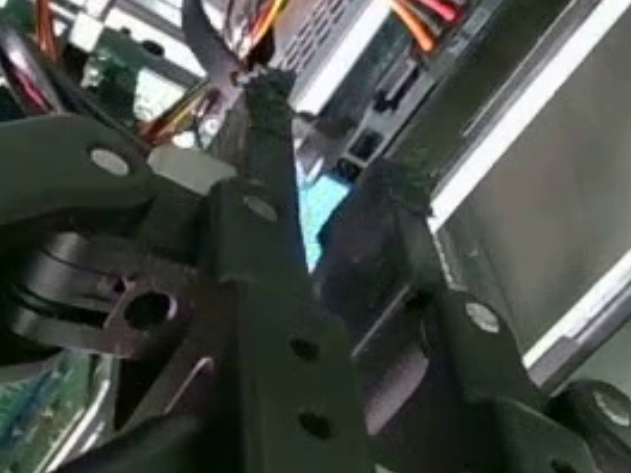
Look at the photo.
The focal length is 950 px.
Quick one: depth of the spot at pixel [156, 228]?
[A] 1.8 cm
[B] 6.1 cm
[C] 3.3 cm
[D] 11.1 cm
D
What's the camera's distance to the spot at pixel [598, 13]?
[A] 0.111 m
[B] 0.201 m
B
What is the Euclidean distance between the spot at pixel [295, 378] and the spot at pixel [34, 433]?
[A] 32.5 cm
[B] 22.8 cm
A
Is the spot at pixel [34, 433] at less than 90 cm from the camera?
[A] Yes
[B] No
A
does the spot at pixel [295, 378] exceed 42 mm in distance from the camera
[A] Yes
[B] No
A
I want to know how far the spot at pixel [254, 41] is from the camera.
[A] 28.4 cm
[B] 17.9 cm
A
